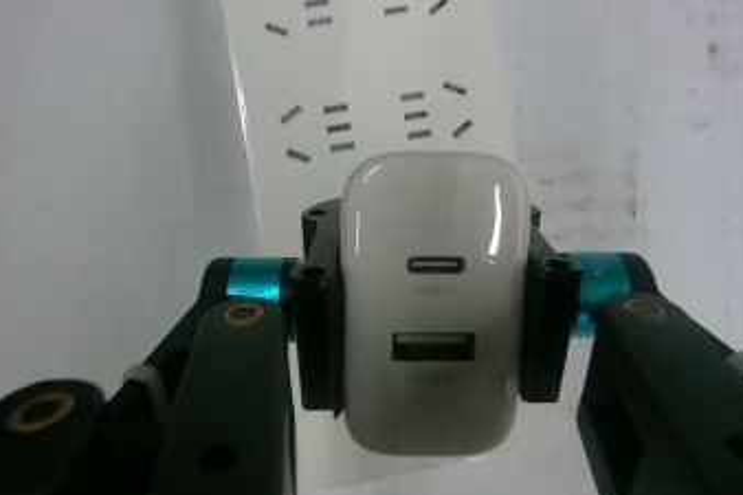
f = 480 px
How long is the white USB charger, as best you can tell (inches)? Leave out the unit.
Answer: 2.3
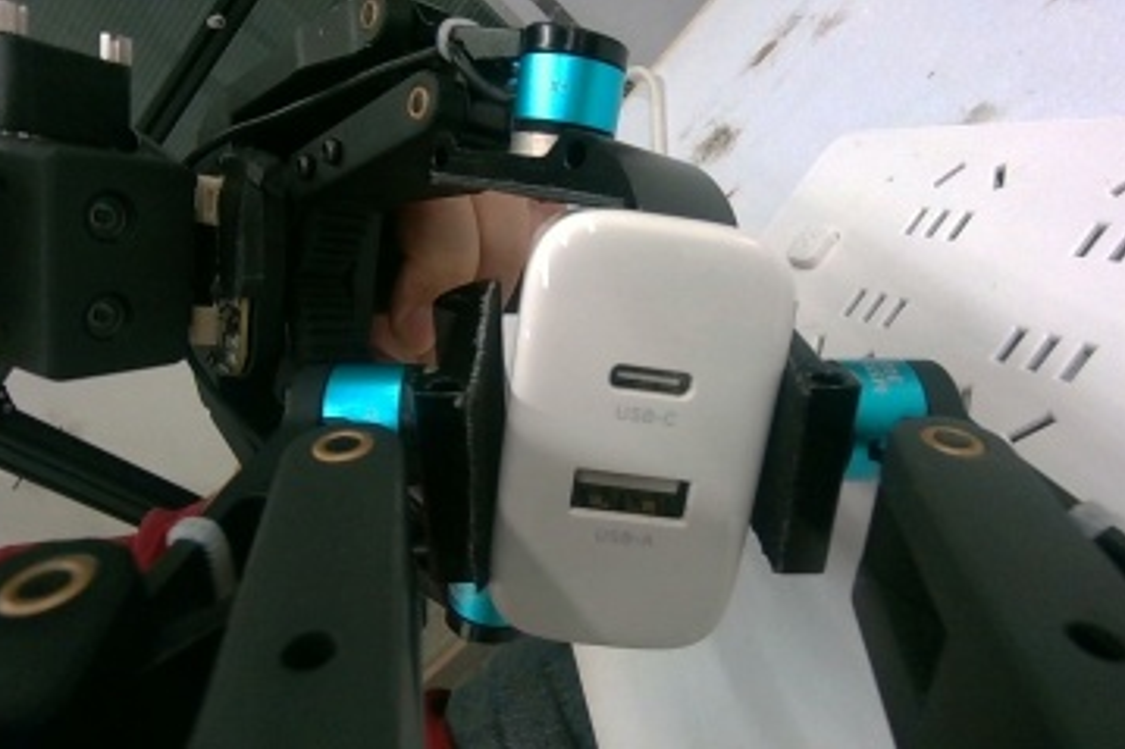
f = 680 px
How long is the white charger, as best you can tell (inches)? Leave out the unit.
Answer: 2.3
